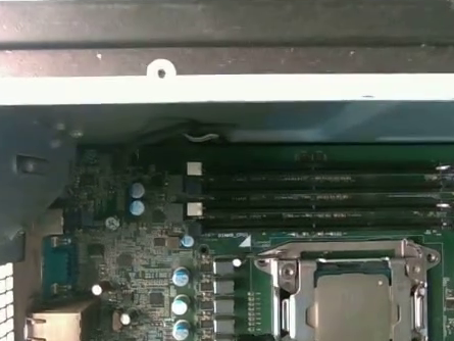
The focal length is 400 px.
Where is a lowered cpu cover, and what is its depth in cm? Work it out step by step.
Pixel: (348, 251)
Endpoints: (271, 315), (427, 308)
Apparent size = sqrt((427 - 271)^2 + (315 - 308)^2) = 156 px
Actual size: about 8.5 cm
Depth = focal length * actual size / apparent size = 400 * 8.5 / 156 = 21.8 cm
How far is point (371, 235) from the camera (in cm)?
22.1
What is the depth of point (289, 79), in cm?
7.3
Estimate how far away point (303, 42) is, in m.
0.073
